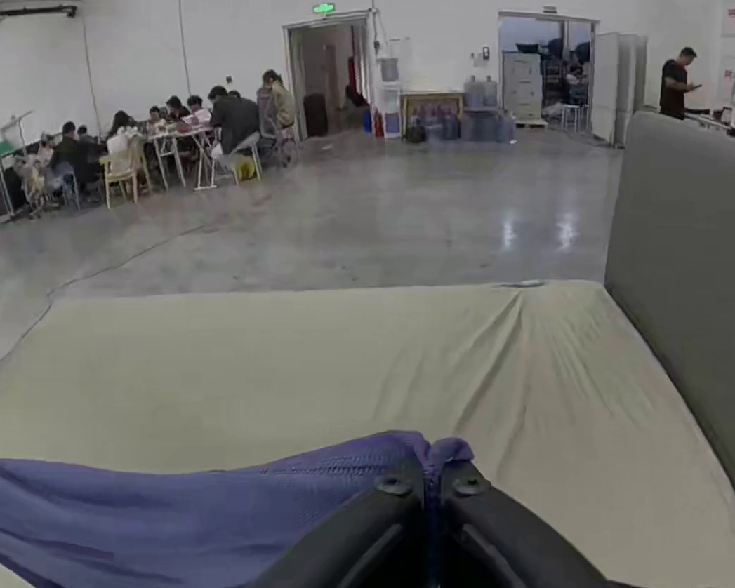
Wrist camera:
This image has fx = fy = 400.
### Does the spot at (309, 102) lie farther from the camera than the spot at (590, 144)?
Yes.

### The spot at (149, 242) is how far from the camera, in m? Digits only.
3.20

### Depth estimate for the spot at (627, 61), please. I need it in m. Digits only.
4.24

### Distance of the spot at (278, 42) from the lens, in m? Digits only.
5.68

